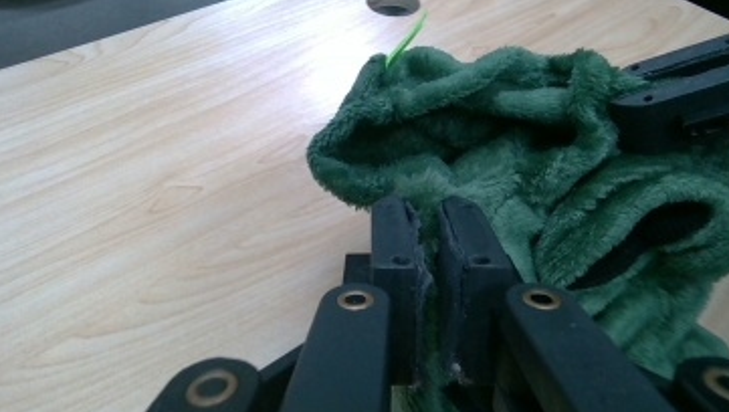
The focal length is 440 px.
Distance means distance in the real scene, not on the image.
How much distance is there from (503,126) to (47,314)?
23.0 cm

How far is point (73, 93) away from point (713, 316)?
0.422 m

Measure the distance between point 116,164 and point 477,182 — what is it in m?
0.233

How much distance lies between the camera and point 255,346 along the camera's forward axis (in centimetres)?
20.9

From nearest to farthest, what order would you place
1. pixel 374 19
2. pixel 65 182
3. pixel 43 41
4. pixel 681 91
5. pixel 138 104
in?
1. pixel 681 91
2. pixel 65 182
3. pixel 138 104
4. pixel 374 19
5. pixel 43 41

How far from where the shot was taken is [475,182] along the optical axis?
14.4 cm

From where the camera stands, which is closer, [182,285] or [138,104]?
[182,285]

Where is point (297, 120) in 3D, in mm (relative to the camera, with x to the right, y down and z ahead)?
(-46, -59, 304)

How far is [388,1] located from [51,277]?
1.111ft

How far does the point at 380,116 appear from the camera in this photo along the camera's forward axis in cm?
13.4

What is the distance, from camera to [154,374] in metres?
0.201

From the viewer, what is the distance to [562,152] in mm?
148

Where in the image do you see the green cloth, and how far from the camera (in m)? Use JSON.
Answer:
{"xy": [554, 166], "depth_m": 0.145}

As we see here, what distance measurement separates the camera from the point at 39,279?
22.8cm

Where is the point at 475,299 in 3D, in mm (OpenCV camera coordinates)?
(19, 16, 76)

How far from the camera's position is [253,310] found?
22.0 centimetres

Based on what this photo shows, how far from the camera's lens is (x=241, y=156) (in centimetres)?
28.2

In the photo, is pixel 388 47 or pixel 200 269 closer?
pixel 200 269
